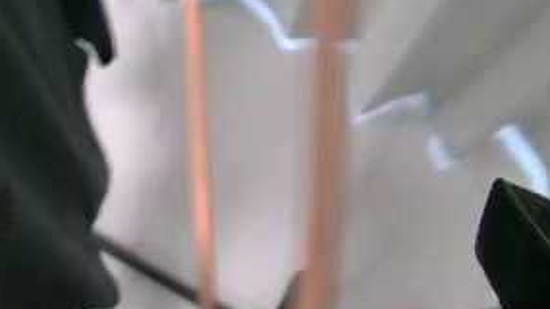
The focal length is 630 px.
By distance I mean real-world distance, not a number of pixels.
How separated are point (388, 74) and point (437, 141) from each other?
0.561 ft

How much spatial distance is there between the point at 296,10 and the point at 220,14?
153 millimetres

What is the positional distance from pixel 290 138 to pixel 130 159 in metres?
0.288

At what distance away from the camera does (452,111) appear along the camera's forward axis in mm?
1128

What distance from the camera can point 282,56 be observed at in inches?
46.39

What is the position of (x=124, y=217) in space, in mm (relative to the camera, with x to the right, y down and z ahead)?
(-253, 105, 1026)

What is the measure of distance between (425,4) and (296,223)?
0.406 meters

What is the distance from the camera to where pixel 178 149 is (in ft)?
3.568

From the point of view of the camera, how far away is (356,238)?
1.101 m

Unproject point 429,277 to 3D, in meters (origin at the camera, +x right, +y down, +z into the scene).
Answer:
(0.267, 0.214, 1.102)

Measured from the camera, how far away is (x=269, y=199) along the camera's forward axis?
43.13 inches

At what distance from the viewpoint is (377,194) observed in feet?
3.726

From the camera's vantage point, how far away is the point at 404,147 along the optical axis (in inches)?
46.18

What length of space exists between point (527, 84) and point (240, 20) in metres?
0.503

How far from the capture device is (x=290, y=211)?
1098 millimetres

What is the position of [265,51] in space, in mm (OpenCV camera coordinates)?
(-19, -188, 1174)

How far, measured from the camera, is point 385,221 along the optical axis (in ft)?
3.674

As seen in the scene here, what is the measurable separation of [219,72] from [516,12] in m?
0.496

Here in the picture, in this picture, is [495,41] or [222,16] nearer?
[495,41]
